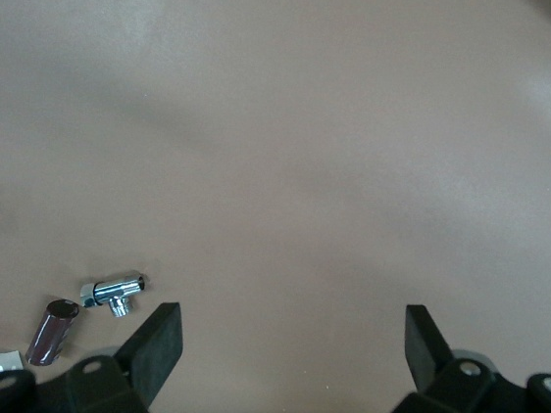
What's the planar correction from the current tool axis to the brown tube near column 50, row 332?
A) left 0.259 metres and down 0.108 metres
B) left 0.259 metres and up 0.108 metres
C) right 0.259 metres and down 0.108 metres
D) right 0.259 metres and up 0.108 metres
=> A
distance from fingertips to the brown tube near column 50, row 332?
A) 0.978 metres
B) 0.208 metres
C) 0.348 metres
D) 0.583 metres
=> C
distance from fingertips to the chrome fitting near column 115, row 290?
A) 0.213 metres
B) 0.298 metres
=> B
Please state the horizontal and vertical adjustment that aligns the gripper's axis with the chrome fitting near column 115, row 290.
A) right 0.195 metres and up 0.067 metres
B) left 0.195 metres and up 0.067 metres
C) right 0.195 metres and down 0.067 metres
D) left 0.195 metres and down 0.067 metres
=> D
